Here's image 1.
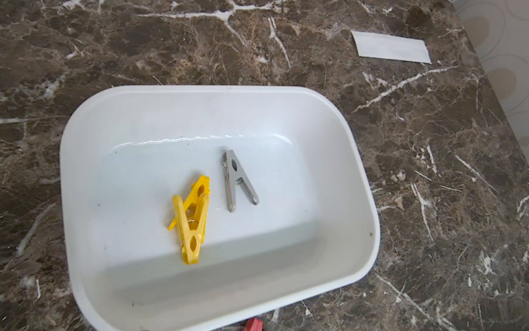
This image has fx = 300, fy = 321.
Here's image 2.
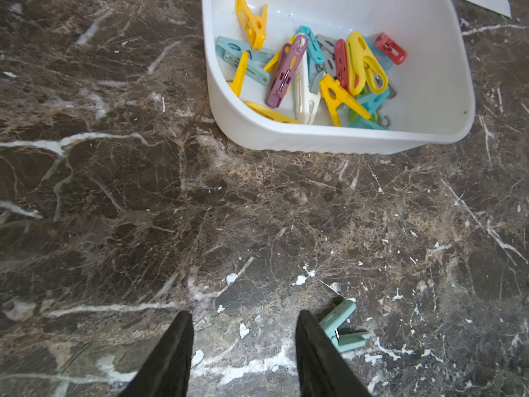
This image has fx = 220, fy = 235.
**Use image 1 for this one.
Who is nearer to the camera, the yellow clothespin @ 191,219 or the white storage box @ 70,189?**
the white storage box

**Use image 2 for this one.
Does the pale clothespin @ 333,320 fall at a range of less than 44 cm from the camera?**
yep

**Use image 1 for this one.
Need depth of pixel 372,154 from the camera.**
40.2 cm

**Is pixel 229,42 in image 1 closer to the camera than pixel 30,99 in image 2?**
nope

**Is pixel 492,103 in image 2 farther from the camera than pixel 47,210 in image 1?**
yep

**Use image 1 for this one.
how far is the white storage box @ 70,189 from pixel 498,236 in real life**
53.6 cm

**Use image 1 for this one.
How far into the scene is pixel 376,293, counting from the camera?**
33.5 cm

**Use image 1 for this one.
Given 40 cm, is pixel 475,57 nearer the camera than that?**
nope

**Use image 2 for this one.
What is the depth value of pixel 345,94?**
21.0 cm

